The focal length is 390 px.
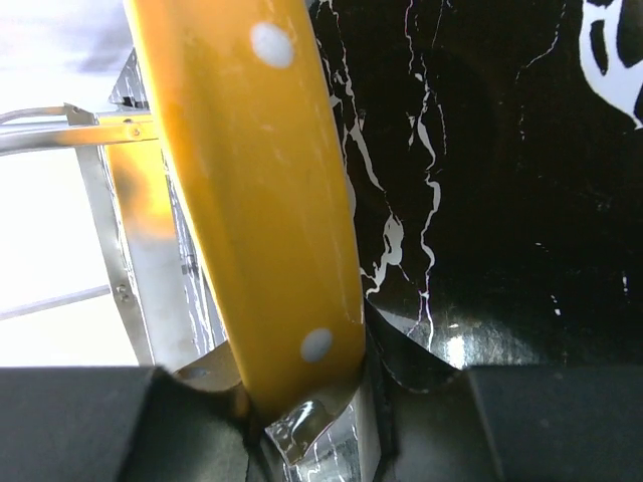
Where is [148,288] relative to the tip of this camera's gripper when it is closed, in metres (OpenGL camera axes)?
(-0.113, -0.009, -0.105)

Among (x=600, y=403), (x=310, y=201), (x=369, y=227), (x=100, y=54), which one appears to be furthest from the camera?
(x=100, y=54)

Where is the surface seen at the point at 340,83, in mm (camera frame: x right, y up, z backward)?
(6, 66, -160)

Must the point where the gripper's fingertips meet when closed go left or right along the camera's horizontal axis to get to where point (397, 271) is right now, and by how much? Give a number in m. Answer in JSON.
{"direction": "right", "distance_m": 0.030}

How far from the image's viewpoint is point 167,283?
0.857 feet

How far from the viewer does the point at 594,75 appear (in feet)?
0.285

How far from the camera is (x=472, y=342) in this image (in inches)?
5.28

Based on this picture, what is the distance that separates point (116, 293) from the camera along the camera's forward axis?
589 millimetres

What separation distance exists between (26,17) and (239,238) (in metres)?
0.382

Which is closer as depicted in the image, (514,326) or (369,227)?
(514,326)

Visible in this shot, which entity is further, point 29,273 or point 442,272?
point 29,273

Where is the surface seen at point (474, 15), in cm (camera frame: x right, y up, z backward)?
(4.1, 6.3, -10.6)

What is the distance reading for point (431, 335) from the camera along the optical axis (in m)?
0.150

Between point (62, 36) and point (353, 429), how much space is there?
0.425 metres

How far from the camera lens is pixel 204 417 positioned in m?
0.048

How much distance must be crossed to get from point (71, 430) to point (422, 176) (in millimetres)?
124

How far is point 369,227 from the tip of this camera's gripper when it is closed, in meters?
0.037

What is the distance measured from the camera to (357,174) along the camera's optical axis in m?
0.164

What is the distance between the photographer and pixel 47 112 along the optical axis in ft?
1.589

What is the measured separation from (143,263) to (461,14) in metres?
0.220

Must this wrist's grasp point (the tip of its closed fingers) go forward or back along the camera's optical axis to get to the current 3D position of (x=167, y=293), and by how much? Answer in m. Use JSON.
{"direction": "forward", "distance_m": 0.114}

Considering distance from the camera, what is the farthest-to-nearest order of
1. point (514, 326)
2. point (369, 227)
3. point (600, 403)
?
point (369, 227) → point (514, 326) → point (600, 403)

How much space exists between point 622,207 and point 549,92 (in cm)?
3.2

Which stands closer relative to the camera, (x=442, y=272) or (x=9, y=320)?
(x=442, y=272)

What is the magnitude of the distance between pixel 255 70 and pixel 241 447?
5.6 cm

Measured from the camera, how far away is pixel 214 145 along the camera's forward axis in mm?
51

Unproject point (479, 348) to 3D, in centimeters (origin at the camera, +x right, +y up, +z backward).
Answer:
(5.2, -3.5, -13.2)
